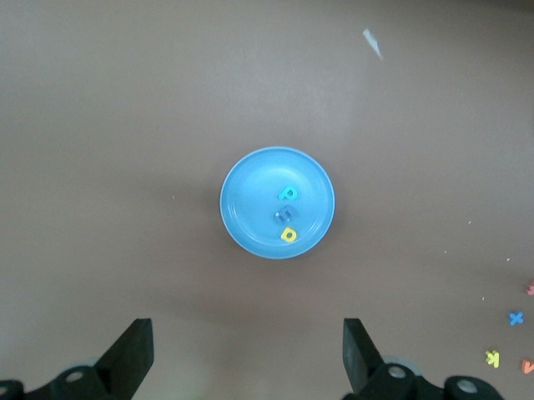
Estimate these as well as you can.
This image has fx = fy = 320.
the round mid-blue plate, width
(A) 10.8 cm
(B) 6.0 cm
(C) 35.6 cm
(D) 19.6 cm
(D)
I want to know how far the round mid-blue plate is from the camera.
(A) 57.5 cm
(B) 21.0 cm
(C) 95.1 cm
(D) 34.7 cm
(A)
